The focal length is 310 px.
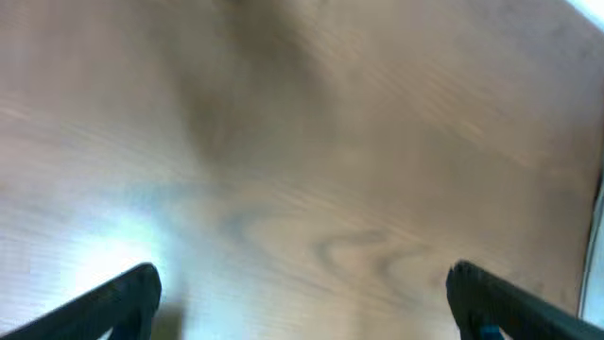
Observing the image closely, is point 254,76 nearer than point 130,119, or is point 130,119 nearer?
point 130,119

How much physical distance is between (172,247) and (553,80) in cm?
68.5

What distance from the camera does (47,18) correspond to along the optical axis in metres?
0.277

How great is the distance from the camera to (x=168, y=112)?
31.4 centimetres

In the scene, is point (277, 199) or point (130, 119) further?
point (277, 199)

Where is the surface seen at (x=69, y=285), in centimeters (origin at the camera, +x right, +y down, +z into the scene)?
(-21.5, 10.7, 28.2)

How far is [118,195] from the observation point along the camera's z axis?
0.976ft

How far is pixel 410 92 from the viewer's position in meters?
0.430

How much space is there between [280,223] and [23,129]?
257 mm

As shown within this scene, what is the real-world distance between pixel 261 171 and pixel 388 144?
179mm

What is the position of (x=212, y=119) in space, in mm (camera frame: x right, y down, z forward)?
(-96, -54, 330)

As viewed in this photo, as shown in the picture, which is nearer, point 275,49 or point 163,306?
point 163,306

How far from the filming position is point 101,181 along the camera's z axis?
29.2cm

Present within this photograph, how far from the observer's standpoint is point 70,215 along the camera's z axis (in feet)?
0.927

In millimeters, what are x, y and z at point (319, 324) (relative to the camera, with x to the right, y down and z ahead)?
(22, 191, 376)

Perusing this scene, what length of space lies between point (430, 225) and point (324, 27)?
0.309 metres

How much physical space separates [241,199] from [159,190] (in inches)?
3.32

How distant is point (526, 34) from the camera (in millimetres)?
524

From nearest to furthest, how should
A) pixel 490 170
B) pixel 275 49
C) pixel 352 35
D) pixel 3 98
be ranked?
pixel 3 98 < pixel 275 49 < pixel 352 35 < pixel 490 170

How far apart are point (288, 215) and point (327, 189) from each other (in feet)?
0.193

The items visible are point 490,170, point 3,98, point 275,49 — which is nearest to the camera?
point 3,98

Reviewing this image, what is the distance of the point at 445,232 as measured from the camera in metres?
0.454

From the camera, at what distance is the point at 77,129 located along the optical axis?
285 millimetres
